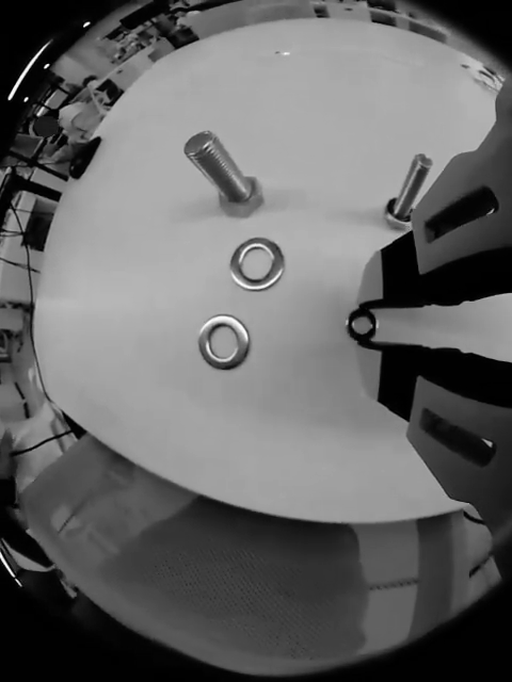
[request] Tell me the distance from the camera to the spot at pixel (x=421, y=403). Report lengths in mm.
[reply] 58
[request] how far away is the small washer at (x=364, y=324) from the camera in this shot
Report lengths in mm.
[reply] 122
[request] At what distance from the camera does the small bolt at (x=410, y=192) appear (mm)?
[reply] 80
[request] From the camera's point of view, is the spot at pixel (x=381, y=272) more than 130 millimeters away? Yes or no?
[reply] No.
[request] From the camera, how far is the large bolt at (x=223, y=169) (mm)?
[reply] 100
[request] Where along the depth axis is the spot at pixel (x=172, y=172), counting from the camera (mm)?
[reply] 170
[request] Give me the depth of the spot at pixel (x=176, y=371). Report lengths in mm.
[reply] 161
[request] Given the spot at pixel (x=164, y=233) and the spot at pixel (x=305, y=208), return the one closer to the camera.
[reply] spot at pixel (x=305, y=208)
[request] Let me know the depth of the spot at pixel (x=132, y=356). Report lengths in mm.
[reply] 176
